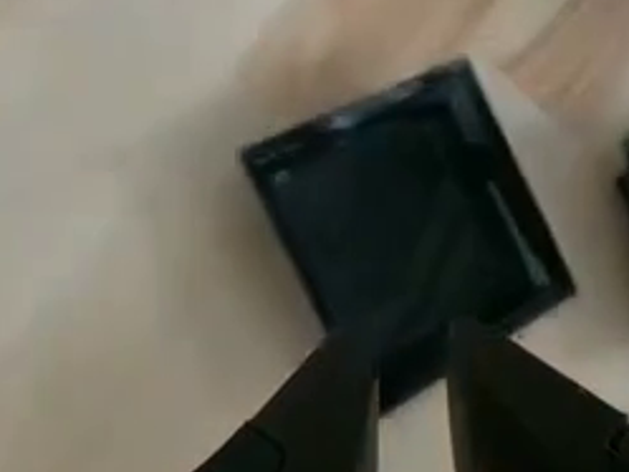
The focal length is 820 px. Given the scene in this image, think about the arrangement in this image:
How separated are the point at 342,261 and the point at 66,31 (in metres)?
0.076

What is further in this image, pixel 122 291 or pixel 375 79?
pixel 375 79

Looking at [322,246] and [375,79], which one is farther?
[375,79]

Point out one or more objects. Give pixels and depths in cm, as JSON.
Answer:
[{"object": "flat square plate", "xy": [407, 228], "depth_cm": 18.5}]

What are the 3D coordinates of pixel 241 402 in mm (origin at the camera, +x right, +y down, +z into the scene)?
(-15, 35, 175)

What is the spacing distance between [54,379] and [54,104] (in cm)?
5.6

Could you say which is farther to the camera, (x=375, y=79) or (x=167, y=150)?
(x=375, y=79)

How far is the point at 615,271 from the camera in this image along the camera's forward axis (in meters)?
0.216

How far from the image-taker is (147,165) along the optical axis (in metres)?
0.176

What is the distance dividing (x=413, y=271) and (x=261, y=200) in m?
0.037

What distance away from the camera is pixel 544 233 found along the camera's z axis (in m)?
0.190

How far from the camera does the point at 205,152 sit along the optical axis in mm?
181

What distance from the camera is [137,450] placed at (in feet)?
0.543

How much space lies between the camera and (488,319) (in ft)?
0.615

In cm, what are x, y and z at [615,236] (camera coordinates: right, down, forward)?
(8.1, 0.0, 21.8)

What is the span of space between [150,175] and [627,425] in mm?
124

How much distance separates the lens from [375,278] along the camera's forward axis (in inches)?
7.12

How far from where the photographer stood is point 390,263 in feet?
0.598
